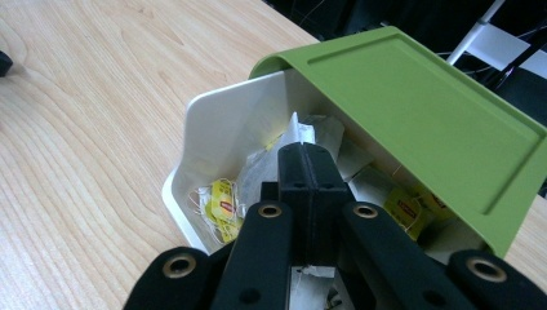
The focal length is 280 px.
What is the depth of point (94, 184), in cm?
22.1
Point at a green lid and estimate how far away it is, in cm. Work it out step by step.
Position in the image: (462, 138)
Edges: (318, 44), (532, 199)
Apparent size = sqrt((532 - 318)^2 + (199 - 44)^2) = 264 px
Actual size ≈ 13.7 cm
Distance from the camera = focal length * actual size / apparent size = 280 * 13.7 / 264 = 14.5 cm
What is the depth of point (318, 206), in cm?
8.1
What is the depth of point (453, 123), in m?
0.161
